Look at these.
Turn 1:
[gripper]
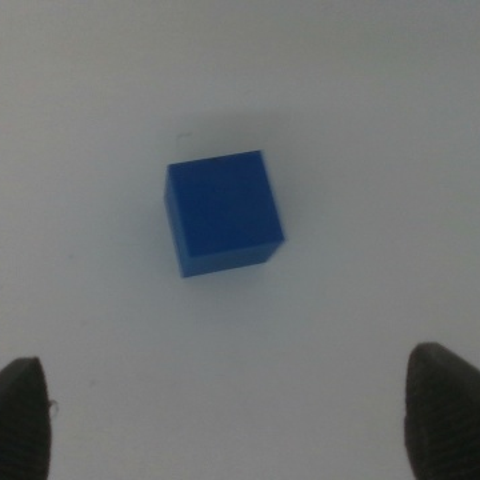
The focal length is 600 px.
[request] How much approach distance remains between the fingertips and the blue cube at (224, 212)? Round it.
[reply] about 19 centimetres
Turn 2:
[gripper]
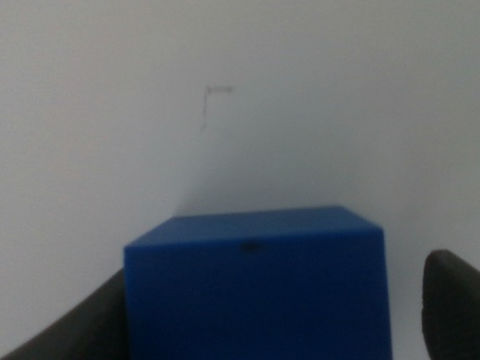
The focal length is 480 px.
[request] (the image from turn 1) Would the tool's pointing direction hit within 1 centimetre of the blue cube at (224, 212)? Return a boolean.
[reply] false
